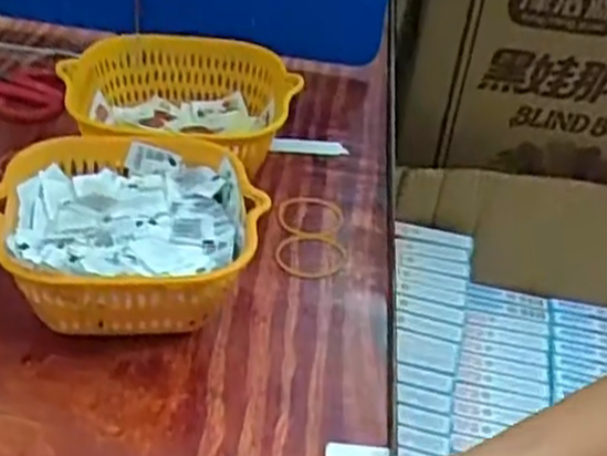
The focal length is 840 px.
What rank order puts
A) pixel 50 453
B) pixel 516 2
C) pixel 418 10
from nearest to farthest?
1. pixel 50 453
2. pixel 516 2
3. pixel 418 10

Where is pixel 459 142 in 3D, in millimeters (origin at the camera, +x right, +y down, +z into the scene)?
(167, -92, 910)

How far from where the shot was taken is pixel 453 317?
0.757 m

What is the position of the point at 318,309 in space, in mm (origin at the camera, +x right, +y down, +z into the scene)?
(9, 48, 494)

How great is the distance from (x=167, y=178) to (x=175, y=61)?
16.7 cm

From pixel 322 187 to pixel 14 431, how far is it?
11.22 inches

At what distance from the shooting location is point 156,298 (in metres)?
0.421

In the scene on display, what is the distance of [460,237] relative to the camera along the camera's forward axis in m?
0.839

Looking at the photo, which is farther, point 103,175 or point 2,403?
point 103,175

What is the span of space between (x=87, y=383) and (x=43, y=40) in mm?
413

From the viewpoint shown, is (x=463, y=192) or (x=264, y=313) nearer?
(x=264, y=313)

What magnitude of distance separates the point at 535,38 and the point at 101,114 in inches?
16.78

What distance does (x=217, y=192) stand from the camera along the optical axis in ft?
1.631

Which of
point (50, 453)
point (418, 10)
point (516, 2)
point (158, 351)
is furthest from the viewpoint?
point (418, 10)

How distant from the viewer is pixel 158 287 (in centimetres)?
41.3

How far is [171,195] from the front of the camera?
49.8cm

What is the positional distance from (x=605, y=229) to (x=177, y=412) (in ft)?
1.952

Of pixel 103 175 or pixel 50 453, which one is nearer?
pixel 50 453

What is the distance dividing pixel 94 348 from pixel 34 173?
12.0cm

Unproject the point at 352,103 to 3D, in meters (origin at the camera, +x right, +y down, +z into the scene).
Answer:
(0.040, -0.102, 0.692)

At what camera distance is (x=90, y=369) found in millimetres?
439

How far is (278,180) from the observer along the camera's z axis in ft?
1.945

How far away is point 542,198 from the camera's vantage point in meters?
0.846
